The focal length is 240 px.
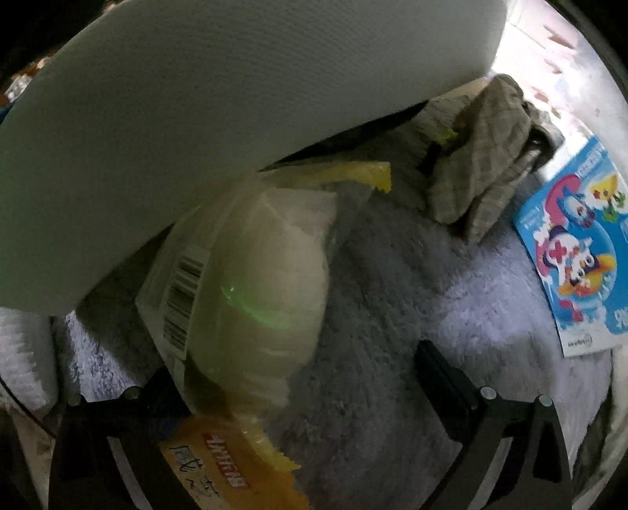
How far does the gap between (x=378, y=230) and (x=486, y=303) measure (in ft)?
0.209

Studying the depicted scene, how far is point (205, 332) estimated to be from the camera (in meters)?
0.063

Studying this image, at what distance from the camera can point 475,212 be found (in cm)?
9.7

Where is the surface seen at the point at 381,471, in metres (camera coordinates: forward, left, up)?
(0.073, -0.030, -0.084)

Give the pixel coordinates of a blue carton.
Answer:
[569,251]

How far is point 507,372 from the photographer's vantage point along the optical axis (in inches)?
3.31

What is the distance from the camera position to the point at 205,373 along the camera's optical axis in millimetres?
64

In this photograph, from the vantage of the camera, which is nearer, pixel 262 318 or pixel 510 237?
pixel 262 318

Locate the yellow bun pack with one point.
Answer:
(254, 283)

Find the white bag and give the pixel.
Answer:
(235, 79)

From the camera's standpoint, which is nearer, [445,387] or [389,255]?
[445,387]

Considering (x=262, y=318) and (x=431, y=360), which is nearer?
(x=262, y=318)

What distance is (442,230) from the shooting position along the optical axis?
103 mm

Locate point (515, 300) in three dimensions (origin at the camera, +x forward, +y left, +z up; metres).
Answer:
(0.092, -0.106, -0.014)

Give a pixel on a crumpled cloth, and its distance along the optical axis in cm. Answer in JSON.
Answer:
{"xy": [483, 169], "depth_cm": 8.3}

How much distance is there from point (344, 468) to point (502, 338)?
0.094 metres

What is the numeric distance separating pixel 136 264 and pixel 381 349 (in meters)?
0.119

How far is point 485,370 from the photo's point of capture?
8.5 cm

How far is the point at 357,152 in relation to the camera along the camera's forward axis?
11.3cm

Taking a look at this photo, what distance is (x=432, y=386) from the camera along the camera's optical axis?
81 millimetres

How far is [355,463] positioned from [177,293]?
0.303 feet
